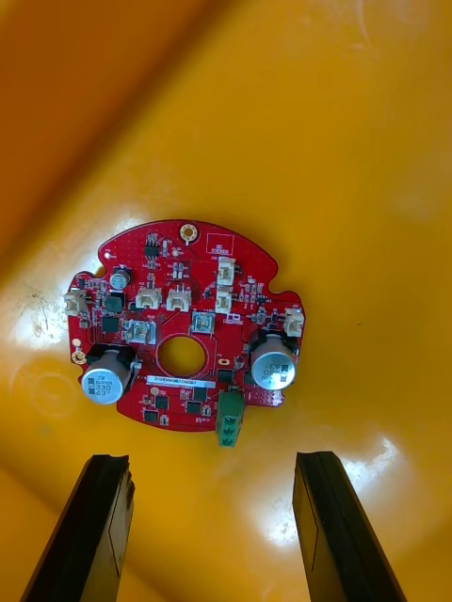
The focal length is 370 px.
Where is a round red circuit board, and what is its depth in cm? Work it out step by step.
Position in the image: (185, 326)
Edges: (67, 292), (299, 359)
Size in pixels = sqrt((299 - 67)**2 + (359 - 292)**2) = 241 px
True size ~ 8.9 cm
Distance from the camera = focal length * true size / size in pixels = 370 * 8.9 / 241 = 13.7 cm
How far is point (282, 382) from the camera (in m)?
0.129
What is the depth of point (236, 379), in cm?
15.0
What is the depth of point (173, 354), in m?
0.151
